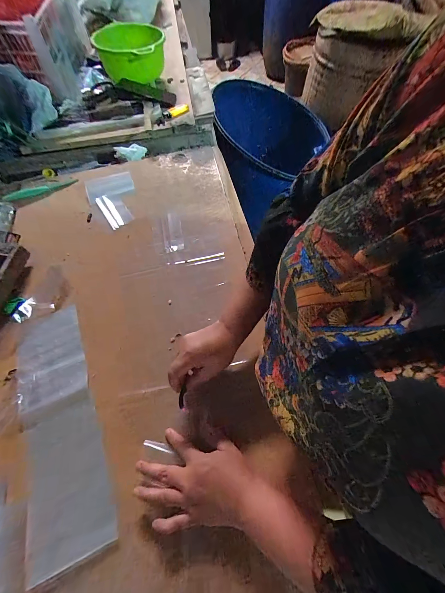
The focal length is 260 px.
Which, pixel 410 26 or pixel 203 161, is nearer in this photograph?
pixel 203 161

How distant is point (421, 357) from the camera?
14.4 cm

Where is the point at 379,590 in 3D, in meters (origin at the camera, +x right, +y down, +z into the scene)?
(0.121, 0.226, 0.196)

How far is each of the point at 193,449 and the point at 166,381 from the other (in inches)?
4.27

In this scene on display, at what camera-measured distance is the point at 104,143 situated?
27.92 inches

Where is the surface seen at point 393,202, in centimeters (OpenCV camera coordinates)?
(10.7, -5.9, 16.1)

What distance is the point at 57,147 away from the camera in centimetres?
69.5

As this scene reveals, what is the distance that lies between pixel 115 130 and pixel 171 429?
768 mm

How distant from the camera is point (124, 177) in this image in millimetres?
641

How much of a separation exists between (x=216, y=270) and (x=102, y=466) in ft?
1.201

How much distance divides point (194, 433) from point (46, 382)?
0.263 meters

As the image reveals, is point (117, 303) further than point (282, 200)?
Yes

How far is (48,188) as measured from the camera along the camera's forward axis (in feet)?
2.123

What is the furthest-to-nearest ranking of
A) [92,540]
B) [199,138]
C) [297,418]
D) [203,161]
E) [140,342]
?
[199,138] > [203,161] > [140,342] > [92,540] > [297,418]

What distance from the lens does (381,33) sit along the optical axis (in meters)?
1.277

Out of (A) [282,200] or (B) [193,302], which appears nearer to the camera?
(A) [282,200]

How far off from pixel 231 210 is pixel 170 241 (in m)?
0.161

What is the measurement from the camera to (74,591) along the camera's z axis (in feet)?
1.004

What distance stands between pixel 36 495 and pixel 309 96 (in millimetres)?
2086

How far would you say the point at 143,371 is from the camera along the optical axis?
428mm

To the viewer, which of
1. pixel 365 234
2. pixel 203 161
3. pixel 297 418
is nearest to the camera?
pixel 365 234

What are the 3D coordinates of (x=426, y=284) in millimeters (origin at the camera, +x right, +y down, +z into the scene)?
(118, -7, 148)

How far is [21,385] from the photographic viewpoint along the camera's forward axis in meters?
0.421
